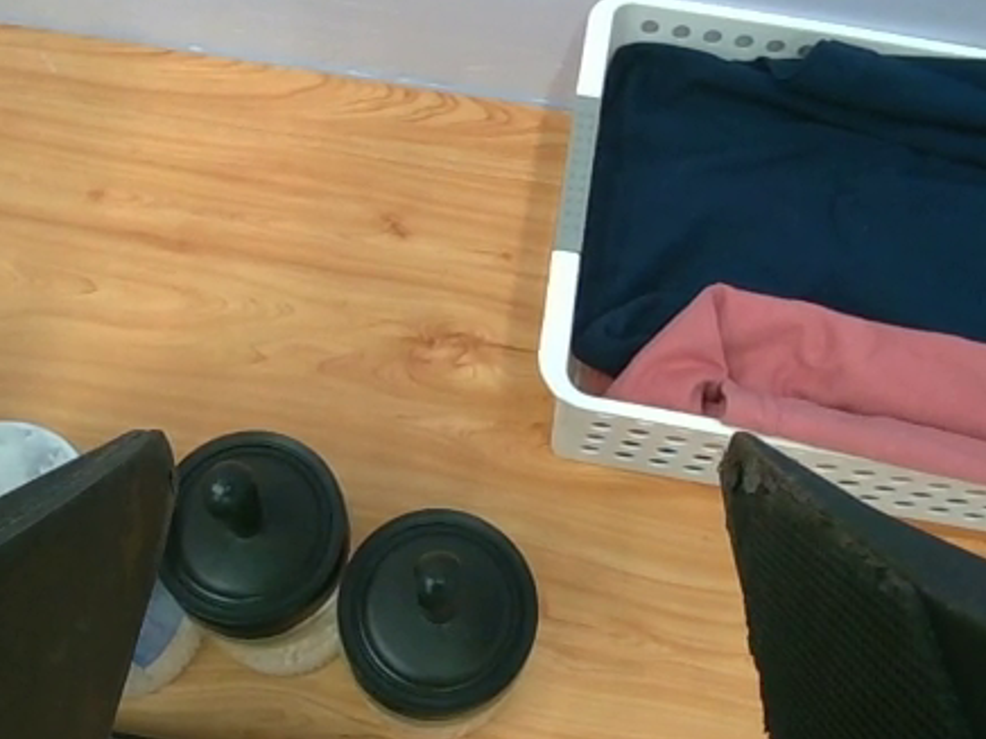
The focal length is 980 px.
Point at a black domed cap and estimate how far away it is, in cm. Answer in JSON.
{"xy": [261, 525], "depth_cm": 29.7}
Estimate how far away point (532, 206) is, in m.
0.493
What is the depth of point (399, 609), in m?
0.293
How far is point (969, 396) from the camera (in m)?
0.359
